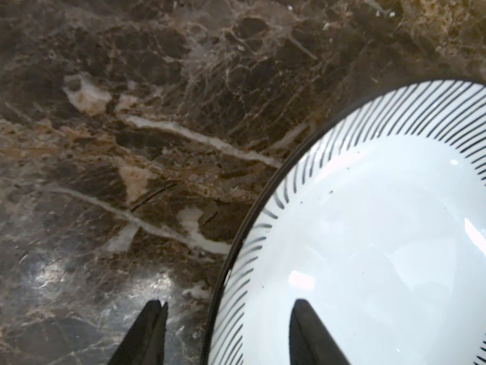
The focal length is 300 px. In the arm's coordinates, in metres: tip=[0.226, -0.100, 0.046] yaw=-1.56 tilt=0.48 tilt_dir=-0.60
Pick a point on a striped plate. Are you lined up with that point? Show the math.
Striped plate: pixel (412, 223)
Going straight down, the gripper lands at: (197, 263)
Error right in the picture ~ 0.109 m
Error up in the picture ~ 0.011 m
Picture right, in the arm's axes = (cos(yaw), sin(yaw)) = (cos(-1.56), sin(-1.56)) = (0.011, -1.000)
Picture up, in the arm's axes = (-sin(yaw), cos(yaw)) = (1.000, 0.011)
Move = error right * picture right + error up * picture up = 0.109 * (0.011, -1.000) + 0.011 * (1.000, 0.011) = (0.012, -0.109) m
New position = tip + move = (0.226, -0.100) + (0.012, -0.109) = (0.238, -0.209) m
Distance to move = sqrt(0.012**2 + (-0.109)**2) = 0.110 m
Lined up (within 0.02 m)? 0.110 >= 0.02, so no
